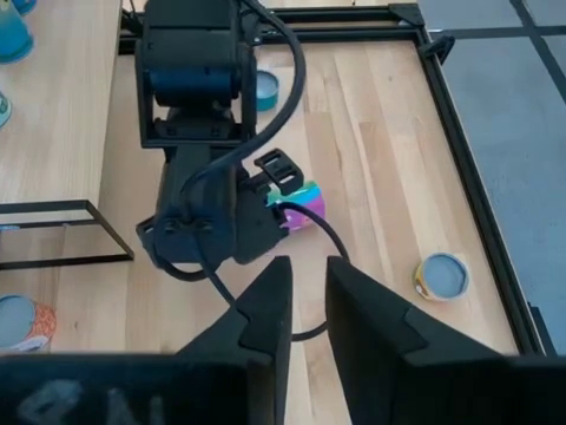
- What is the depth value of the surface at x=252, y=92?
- 265 mm.
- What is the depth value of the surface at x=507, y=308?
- 549 mm.
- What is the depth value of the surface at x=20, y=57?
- 479 mm.
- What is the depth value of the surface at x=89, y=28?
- 510 mm.
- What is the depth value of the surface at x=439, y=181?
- 631 mm.
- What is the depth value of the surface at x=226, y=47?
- 246 mm.
